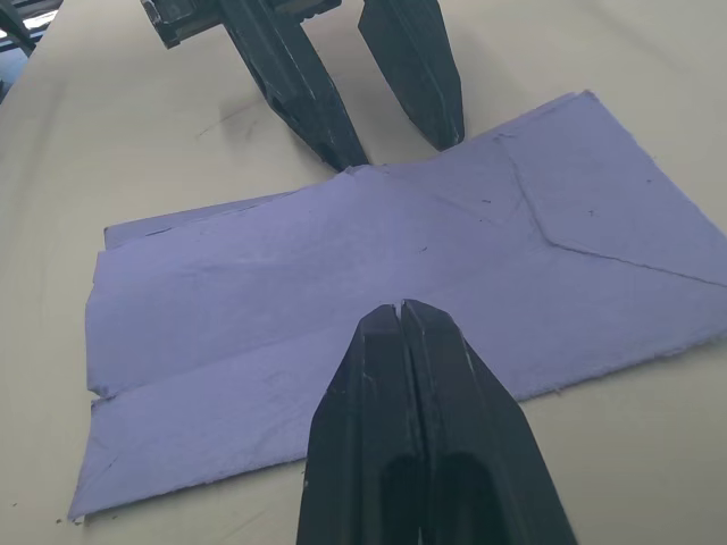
Operator: Is the distance from the camera to point (x=615, y=119) smaller than the distance from the camera to point (x=76, y=421)?
A. No
B. Yes
Robot: A
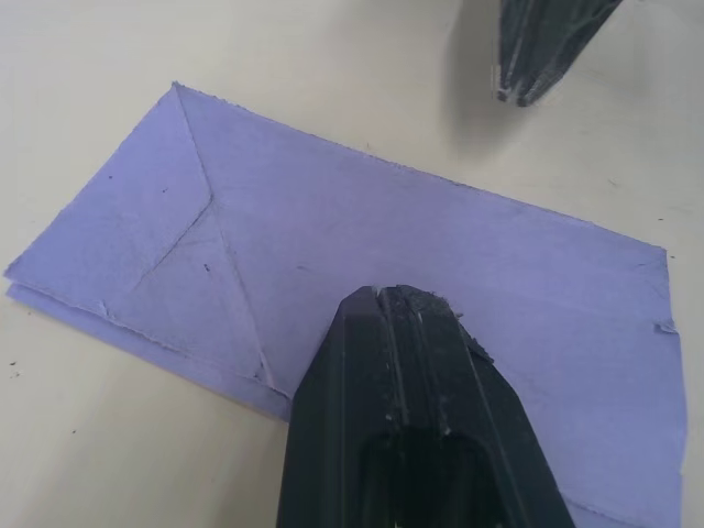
Operator: Is the distance from the camera to point (x=451, y=193) smaller than the distance from the camera to point (x=400, y=311)?
A. Yes
B. No
Robot: B
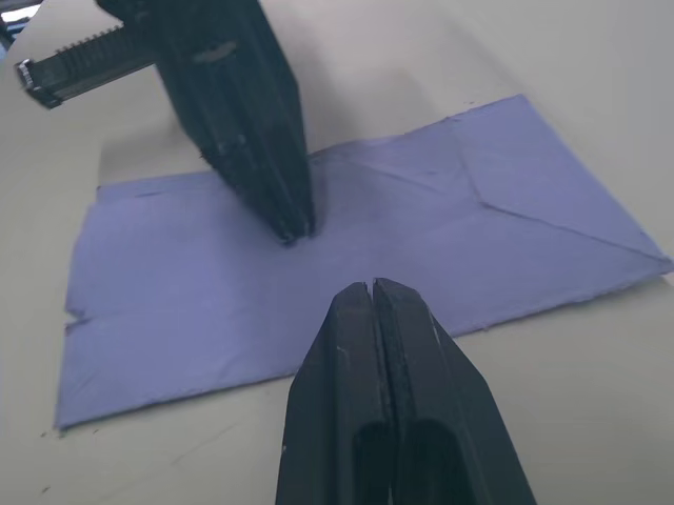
Operator: Is the distance from the camera to point (x=391, y=315) smaller than the distance from the camera to point (x=589, y=163)?
A. Yes
B. No
Robot: A
